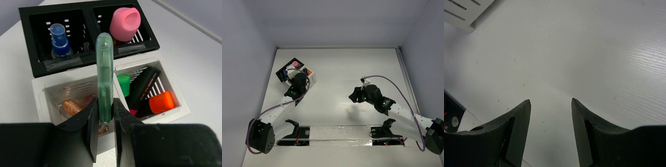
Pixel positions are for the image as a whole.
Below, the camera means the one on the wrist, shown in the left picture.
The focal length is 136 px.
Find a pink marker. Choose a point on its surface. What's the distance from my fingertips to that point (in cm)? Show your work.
Where the fingertips would meet: pixel (106, 100), depth ≈ 14.9 cm
Pink marker: pixel (125, 23), depth ≈ 18.5 cm
Forward = object depth - fingertip depth = 18.5 - 14.9 = 3.6 cm
Right of the fingertips ≈ 2.4 cm
Down from the fingertips ≈ -10.0 cm
Total distance = √(forward² + right² + down²) = √(3.6² + 2.4² + (-10.0)²) = 10.9 cm
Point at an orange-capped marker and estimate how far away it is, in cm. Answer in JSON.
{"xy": [161, 102], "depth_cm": 19.3}
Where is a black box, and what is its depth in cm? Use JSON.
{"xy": [86, 59], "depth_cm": 17.9}
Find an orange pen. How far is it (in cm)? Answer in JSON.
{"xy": [71, 105], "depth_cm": 22.7}
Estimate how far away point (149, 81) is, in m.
0.199
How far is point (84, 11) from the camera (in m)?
0.202
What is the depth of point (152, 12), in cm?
42.2
